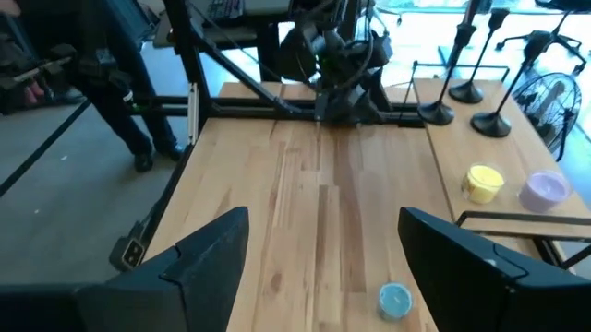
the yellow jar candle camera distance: 0.430 m
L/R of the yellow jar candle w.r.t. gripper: right
